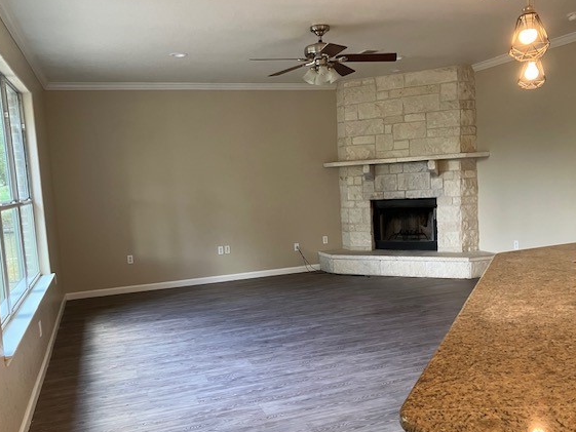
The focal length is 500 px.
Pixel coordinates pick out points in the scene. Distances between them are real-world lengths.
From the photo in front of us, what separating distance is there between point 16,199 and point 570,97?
5367 mm

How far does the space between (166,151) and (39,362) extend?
351 cm

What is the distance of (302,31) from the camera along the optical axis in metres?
4.47

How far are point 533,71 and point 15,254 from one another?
12.3 ft

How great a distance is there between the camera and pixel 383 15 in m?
4.18

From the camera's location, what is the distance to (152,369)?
371 cm

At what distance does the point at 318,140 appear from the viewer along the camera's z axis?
723 cm

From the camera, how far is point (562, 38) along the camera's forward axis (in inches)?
206

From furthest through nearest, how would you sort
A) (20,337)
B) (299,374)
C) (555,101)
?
(555,101)
(299,374)
(20,337)

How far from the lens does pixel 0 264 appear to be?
10.1 ft

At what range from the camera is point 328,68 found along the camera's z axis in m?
4.36

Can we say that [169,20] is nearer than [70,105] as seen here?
Yes

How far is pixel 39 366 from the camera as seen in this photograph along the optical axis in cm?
356

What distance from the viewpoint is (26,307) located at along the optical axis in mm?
3596

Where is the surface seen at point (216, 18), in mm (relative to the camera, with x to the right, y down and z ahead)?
(-573, -1572, 4049)

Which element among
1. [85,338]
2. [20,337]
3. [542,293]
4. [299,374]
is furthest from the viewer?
[85,338]

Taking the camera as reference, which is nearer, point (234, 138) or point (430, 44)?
point (430, 44)

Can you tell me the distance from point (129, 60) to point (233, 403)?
369cm

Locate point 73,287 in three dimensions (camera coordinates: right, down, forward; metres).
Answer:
(-2.65, 0.89, 6.23)

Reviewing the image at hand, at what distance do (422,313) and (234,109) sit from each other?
145 inches

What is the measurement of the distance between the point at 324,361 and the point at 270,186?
3.70 meters

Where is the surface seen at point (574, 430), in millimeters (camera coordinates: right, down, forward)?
(511, 382, 893)
